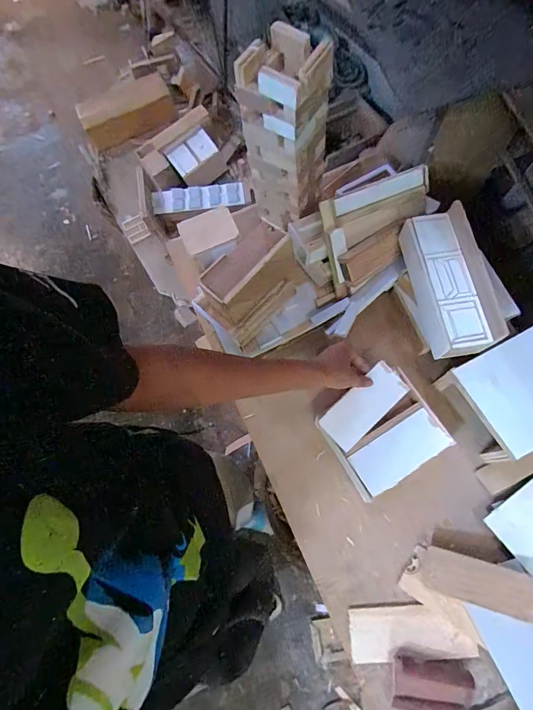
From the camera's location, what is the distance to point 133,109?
145.7cm

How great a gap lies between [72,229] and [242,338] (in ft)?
5.550

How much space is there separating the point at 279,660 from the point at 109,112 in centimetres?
206.9

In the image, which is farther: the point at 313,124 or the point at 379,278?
the point at 379,278

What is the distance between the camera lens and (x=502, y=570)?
52.9 centimetres

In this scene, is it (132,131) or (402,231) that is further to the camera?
(132,131)

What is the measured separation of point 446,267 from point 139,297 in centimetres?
153.7

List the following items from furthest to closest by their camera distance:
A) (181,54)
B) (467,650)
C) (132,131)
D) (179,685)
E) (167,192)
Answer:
1. (132,131)
2. (181,54)
3. (167,192)
4. (467,650)
5. (179,685)

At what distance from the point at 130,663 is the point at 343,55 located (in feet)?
4.467

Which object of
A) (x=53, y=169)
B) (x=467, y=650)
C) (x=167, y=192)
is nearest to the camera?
(x=467, y=650)

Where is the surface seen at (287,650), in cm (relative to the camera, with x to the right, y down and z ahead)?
(7.2, 98.9, 121.9)

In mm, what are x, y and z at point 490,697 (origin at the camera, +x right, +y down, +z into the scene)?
(318, 486, 507)

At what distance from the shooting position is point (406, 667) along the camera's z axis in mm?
523

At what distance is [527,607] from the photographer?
0.497m

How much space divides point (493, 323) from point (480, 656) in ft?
1.610

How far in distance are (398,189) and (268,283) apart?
27.4cm

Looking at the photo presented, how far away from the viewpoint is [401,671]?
0.520m

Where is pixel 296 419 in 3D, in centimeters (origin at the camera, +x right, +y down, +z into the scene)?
(5.5, 11.8, 66.6)

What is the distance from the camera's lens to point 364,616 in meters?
0.560

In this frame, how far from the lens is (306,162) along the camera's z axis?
1.923 ft

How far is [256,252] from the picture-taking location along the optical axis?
2.071ft

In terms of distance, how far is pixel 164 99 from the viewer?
4.620ft

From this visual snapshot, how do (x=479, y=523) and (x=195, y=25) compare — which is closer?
(x=479, y=523)
